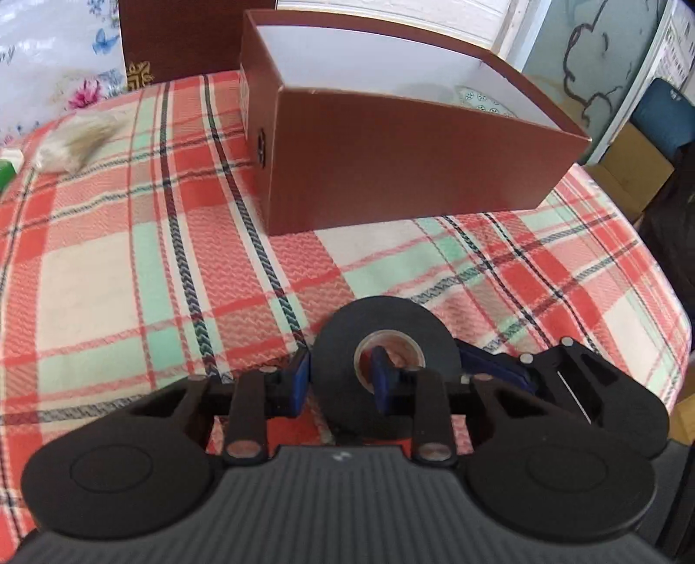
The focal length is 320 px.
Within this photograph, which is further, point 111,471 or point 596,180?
point 596,180

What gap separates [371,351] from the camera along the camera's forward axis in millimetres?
137

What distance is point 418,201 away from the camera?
0.736 ft

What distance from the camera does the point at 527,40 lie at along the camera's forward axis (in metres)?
0.463

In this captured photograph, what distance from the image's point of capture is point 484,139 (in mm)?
179

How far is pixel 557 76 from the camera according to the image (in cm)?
60.2

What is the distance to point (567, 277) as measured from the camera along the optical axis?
0.772ft

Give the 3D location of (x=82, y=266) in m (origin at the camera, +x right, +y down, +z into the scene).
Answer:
(-0.170, -0.010, 0.166)

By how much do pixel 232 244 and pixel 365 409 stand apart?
129 mm

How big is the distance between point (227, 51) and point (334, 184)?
329 mm

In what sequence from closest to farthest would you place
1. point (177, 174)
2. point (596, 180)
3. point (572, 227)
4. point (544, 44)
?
point (177, 174)
point (572, 227)
point (544, 44)
point (596, 180)

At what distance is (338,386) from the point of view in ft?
0.459

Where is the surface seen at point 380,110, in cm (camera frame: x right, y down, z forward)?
(2.0, -8.3, 14.2)

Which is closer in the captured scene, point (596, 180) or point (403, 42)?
point (403, 42)

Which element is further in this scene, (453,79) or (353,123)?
(453,79)

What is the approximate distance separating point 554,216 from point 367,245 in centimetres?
23.7

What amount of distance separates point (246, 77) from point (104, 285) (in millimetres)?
189

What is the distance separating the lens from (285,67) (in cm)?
26.0

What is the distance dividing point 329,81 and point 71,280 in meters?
0.296

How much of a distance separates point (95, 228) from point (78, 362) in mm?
103

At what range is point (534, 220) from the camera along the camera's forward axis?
0.283 meters

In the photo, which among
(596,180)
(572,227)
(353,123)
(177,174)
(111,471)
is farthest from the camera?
(596,180)

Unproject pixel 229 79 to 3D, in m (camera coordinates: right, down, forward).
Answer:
(-0.134, -0.247, 0.325)
